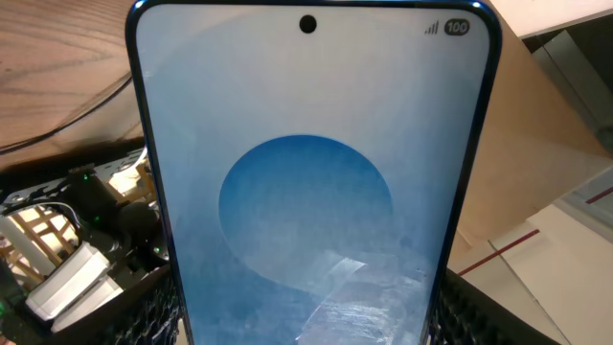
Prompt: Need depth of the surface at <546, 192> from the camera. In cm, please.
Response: 82.3

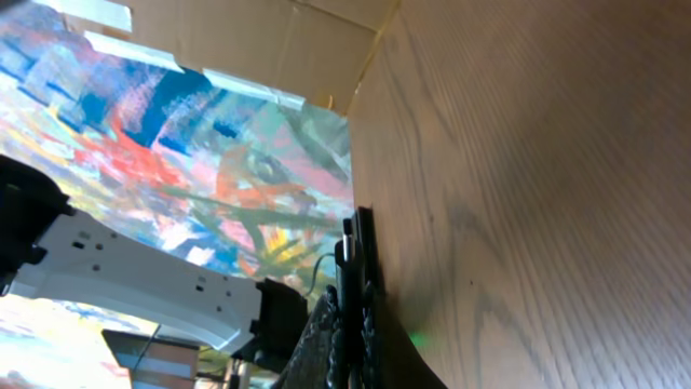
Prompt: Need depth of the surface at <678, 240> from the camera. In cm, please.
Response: 17.0

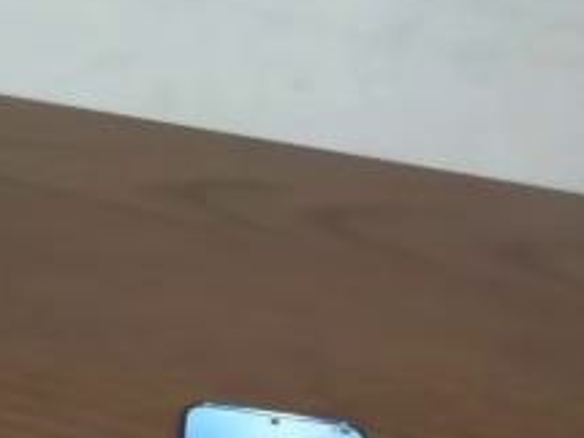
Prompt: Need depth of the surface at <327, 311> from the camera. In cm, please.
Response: 45.2

